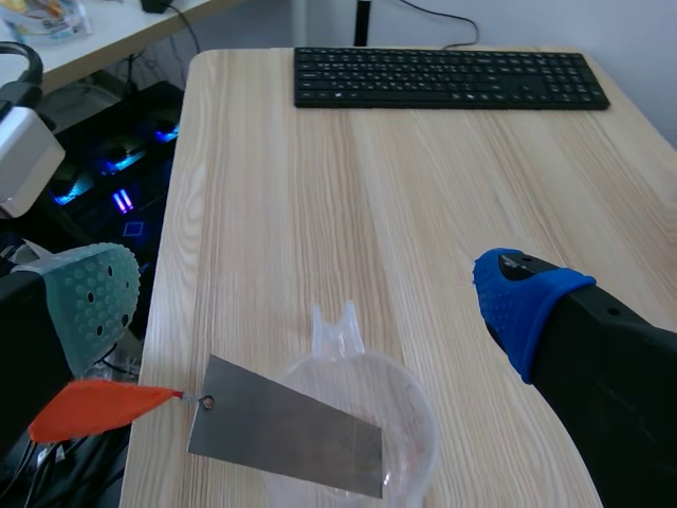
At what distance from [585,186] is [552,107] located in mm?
142

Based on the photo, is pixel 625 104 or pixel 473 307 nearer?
pixel 473 307

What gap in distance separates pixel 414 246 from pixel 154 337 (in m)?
0.239

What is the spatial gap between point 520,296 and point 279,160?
39.4cm

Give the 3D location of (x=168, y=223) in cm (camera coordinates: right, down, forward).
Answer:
(-16.9, -2.7, 39.5)

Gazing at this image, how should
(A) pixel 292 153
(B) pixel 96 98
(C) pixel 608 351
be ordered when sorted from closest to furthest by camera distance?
1. (C) pixel 608 351
2. (A) pixel 292 153
3. (B) pixel 96 98

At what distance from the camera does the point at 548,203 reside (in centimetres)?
43.7

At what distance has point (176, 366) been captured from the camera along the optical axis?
31.4cm

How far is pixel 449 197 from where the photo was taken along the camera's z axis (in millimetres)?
436

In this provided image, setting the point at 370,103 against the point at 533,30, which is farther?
the point at 533,30

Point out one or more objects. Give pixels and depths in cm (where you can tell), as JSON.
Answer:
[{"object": "thin grey metal sheet", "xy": [285, 429]}, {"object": "black keyboard", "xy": [451, 78], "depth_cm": 54.6}, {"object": "red tag", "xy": [95, 410]}, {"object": "empty clear beaker", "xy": [341, 329]}]

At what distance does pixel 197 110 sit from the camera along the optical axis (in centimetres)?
49.8

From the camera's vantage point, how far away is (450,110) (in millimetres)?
527

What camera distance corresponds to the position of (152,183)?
968 millimetres

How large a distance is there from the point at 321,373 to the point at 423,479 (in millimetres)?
82

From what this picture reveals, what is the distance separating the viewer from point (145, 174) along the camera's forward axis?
0.833 meters

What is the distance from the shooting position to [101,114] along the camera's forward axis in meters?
0.872

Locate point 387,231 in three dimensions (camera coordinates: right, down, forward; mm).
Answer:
(42, -20, 404)
